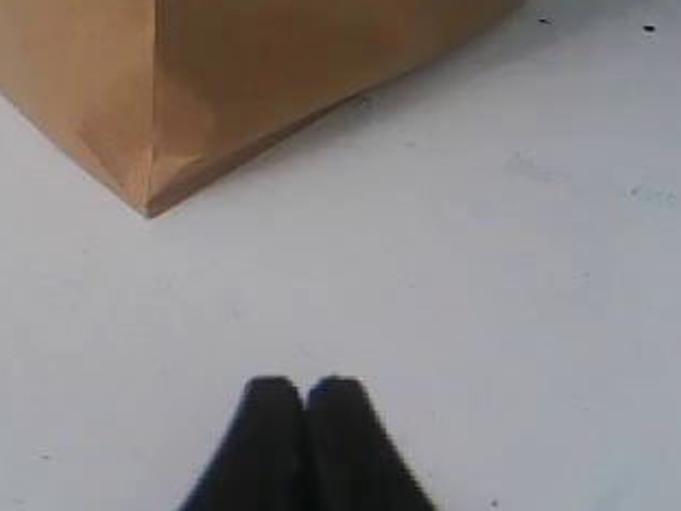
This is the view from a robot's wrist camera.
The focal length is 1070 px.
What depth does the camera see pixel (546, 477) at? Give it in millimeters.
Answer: 281 millimeters.
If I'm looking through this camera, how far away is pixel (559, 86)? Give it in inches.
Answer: 15.8 inches.
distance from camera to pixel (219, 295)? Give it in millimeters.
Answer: 300 millimeters.
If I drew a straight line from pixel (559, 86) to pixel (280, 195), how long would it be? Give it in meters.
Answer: 0.129 meters.
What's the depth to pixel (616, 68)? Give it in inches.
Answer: 16.3 inches.
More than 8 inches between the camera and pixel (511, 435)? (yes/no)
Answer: Yes.
